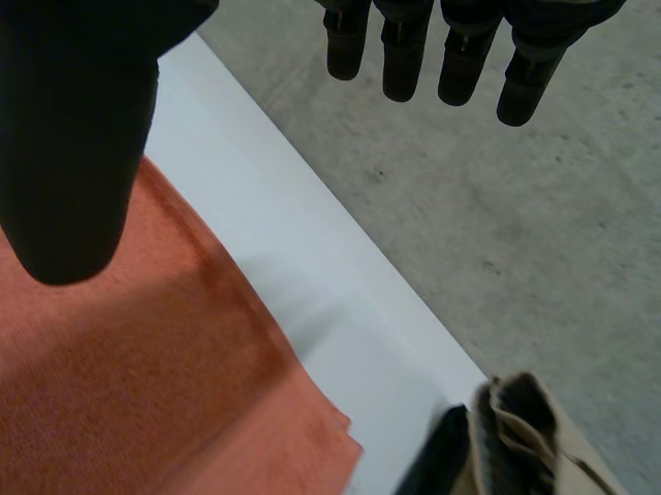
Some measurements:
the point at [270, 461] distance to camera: 205 mm
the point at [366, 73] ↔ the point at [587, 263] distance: 386 mm
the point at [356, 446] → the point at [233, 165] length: 301 mm
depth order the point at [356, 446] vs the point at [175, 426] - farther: the point at [356, 446]
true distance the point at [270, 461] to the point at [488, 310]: 441 mm
